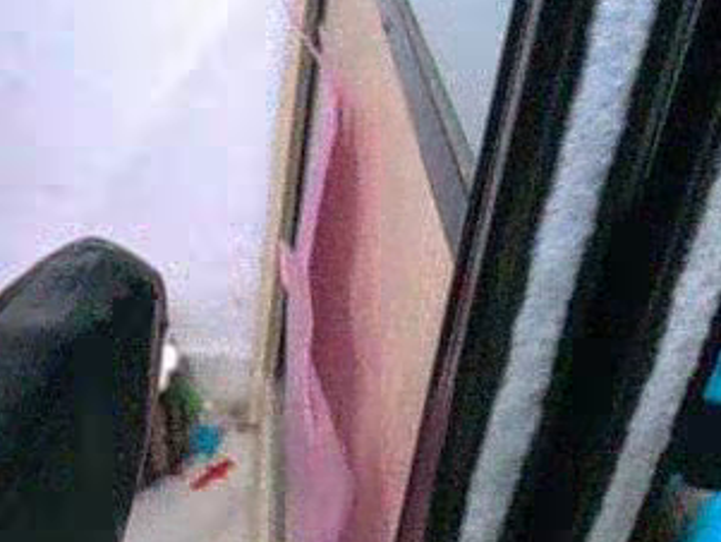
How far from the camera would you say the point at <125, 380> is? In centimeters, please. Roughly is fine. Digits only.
8
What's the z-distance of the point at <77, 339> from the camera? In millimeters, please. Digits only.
75
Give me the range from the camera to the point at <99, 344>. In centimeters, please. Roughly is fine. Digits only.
8
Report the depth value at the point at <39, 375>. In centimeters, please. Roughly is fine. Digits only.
7
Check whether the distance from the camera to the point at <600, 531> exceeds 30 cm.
no
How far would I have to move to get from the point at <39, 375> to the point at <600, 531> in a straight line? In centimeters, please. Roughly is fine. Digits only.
17
